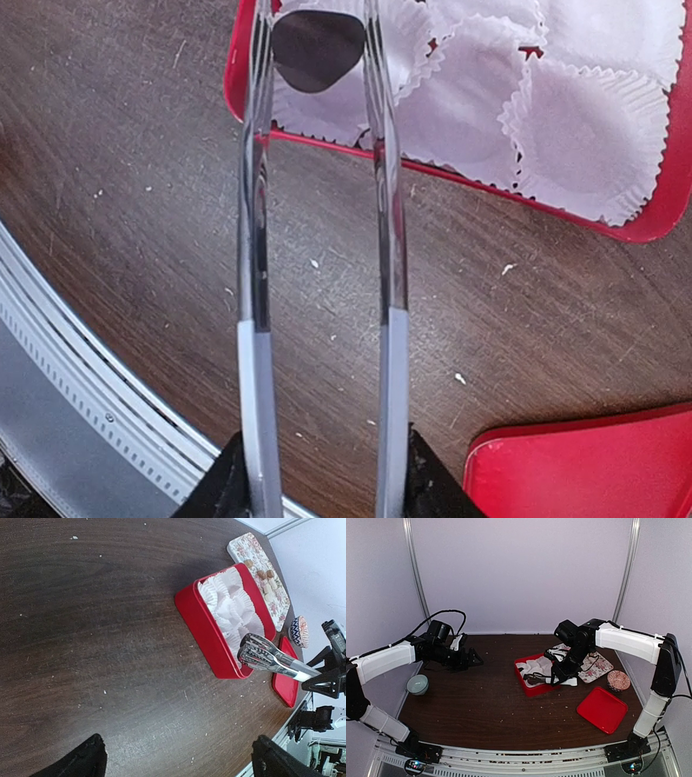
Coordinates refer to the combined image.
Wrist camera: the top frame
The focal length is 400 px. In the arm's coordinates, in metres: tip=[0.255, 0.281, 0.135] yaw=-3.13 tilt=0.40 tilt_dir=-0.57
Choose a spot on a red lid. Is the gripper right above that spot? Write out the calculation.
Red lid: pixel (596, 473)
Spot straight below the gripper: (326, 449)
Offset right in the picture ≈ 0.144 m
Offset up in the picture ≈ -0.124 m
Picture right, in the arm's axes = (cos(yaw), sin(yaw)) = (cos(-3.13), sin(-3.13)) = (-1.000, -0.012)
Picture up, in the arm's axes = (-sin(yaw), cos(yaw)) = (0.012, -1.000)
Move = offset right × picture right + offset up × picture up = 0.144 × (-1.000, -0.012) + (-0.124) × (0.012, -1.000) = (-0.145, 0.122) m
New position = tip + move = (0.255, 0.281) + (-0.145, 0.122) = (0.110, 0.403) m
Length of the move = √((-0.145)² + 0.122²) = 0.189 m
Lined up (within 0.02 m)? 0.189 ≥ 0.02, so no
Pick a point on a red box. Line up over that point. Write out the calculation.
Red box: pixel (645, 226)
Spot straight below the gripper: (326, 449)
Offset right in the picture ≈ 0.104 m
Offset up in the picture ≈ 0.050 m
Picture right, in the arm's axes = (cos(yaw), sin(yaw)) = (cos(-3.13), sin(-3.13)) = (-1.000, -0.012)
Picture up, in the arm's axes = (-sin(yaw), cos(yaw)) = (0.012, -1.000)
Move = offset right × picture right + offset up × picture up = 0.104 × (-1.000, -0.012) + 0.050 × (0.012, -1.000) = (-0.103, -0.051) m
New position = tip + move = (0.255, 0.281) + (-0.103, -0.051) = (0.152, 0.230) m
Length of the move = √((-0.103)² + (-0.051)²) = 0.115 m
Lined up before the move (within 0.02 m)? 0.115 ≥ 0.02, so no
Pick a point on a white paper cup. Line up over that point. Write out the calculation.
White paper cup: pixel (398, 27)
Spot straight below the gripper: (326, 449)
Offset right in the picture ≈ 0.001 m
Offset up in the picture ≈ 0.129 m
Picture right, in the arm's axes = (cos(yaw), sin(yaw)) = (cos(-3.13), sin(-3.13)) = (-1.000, -0.012)
Picture up, in the arm's axes = (-sin(yaw), cos(yaw)) = (0.012, -1.000)
Move = offset right × picture right + offset up × picture up = 0.001 × (-1.000, -0.012) + 0.129 × (0.012, -1.000) = (0.001, -0.129) m
New position = tip + move = (0.255, 0.281) + (0.001, -0.129) = (0.256, 0.152) m
Length of the move = √(0.001² + (-0.129)²) = 0.129 m
Lined up before the move (within 0.02 m)? 0.129 ≥ 0.02, so no
